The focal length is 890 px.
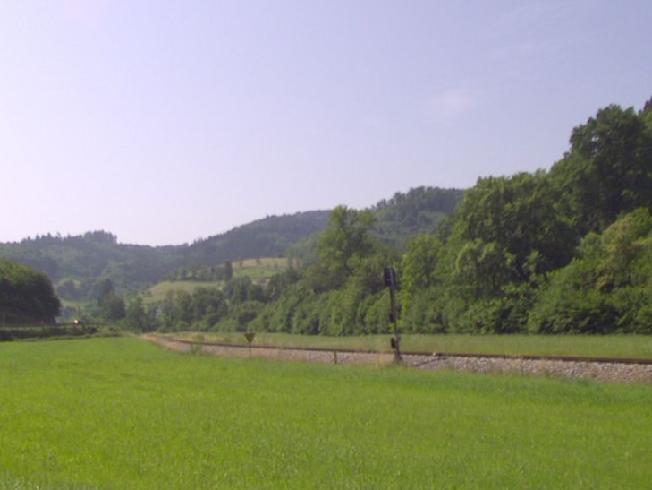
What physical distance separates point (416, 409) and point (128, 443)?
8022 millimetres

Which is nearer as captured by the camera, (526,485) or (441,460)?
(526,485)

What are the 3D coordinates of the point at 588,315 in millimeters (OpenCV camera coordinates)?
(22586, 5970, 77242)

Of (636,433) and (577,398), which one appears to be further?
(577,398)

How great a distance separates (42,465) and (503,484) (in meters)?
7.47

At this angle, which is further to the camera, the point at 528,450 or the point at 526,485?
the point at 528,450

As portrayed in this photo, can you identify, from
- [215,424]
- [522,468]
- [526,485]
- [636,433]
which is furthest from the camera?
[215,424]

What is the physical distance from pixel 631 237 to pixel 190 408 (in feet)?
212

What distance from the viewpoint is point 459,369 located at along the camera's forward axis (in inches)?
1548

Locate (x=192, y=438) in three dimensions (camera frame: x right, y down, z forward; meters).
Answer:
(-2.56, 3.59, 16.75)

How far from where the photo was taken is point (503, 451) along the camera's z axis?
13.7 m

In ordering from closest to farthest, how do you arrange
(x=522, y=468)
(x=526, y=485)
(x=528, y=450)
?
(x=526, y=485)
(x=522, y=468)
(x=528, y=450)

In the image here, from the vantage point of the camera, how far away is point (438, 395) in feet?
84.0

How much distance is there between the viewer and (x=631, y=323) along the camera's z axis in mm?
75295

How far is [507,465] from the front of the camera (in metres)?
12.2

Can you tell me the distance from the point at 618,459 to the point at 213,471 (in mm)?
5889

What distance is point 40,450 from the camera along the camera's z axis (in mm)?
15622

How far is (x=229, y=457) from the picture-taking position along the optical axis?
1404cm

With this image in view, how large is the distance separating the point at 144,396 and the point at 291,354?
31618 millimetres

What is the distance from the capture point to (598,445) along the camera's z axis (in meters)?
14.2

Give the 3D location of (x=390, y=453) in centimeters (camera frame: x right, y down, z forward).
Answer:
(98, 310, 1346)

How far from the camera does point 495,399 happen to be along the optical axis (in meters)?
23.5

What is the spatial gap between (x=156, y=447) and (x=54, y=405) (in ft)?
39.8
